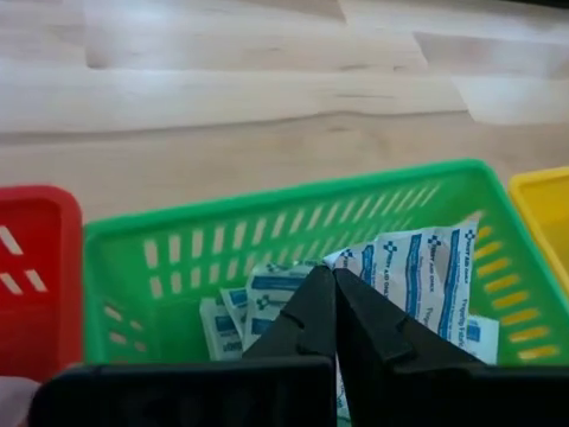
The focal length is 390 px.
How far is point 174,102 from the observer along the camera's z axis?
19.7 cm

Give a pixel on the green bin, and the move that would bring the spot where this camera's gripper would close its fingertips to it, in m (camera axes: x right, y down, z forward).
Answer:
(145, 256), offset (-0.056, -0.007, 0.007)

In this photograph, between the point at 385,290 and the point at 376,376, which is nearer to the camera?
the point at 376,376

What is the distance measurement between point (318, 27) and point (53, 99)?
0.16m

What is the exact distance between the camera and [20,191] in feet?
0.32

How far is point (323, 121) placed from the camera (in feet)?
0.72

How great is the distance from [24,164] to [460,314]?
7.05 inches

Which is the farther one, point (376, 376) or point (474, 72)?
point (474, 72)

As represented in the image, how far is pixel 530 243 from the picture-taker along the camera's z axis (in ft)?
0.46

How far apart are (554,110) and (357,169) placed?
0.643 ft

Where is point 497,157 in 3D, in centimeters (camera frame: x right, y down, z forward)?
(14.0, -3.7, 24.6)

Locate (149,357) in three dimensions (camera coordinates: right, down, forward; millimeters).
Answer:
(-46, 50, 134)

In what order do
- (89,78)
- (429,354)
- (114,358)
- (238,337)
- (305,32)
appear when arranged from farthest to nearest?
(305,32) → (89,78) → (238,337) → (114,358) → (429,354)

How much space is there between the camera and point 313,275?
0.10 meters

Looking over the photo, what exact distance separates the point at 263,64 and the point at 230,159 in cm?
7.2

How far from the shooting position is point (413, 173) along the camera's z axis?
141mm

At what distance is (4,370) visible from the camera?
0.413 feet

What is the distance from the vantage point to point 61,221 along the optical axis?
102 millimetres
